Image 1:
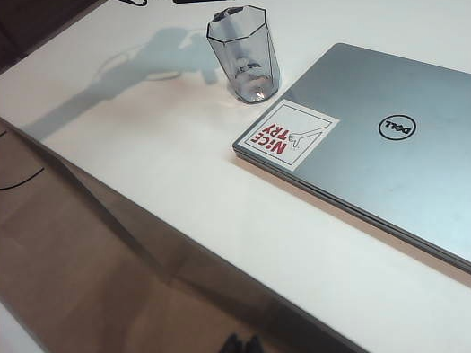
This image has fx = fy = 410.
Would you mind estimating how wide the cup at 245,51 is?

7.2 cm

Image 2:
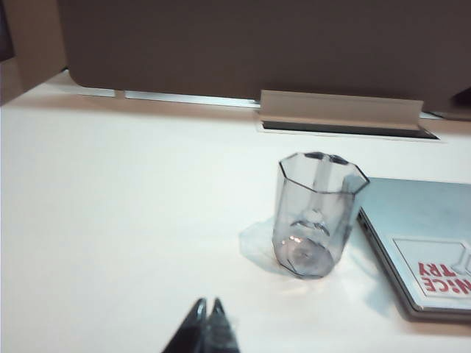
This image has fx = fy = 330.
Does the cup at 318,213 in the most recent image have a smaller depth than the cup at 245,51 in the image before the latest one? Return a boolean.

True

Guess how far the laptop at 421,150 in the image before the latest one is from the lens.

42.8 cm

